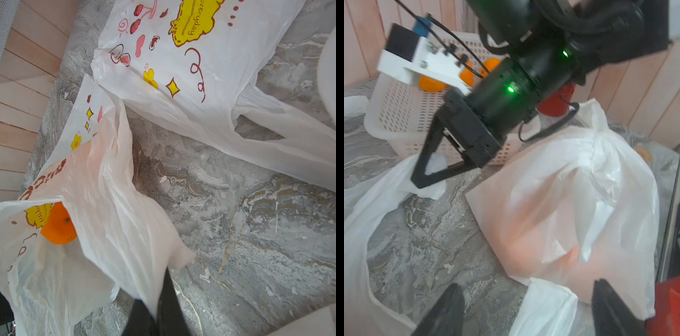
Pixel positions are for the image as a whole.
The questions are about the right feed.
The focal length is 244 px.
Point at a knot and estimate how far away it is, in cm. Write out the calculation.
Location: (594, 141)
Edges: (594, 187), (611, 131)
Apparent size = √((611 − 594)² + (187 − 131)²) = 59 px
Real size ≈ 7.3 cm
Distance = focal length × real size ÷ apparent size = 244 × 7.3 ÷ 59 = 30.2 cm
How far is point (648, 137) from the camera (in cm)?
69.3
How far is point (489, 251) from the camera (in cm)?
35.8
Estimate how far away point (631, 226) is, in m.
0.291
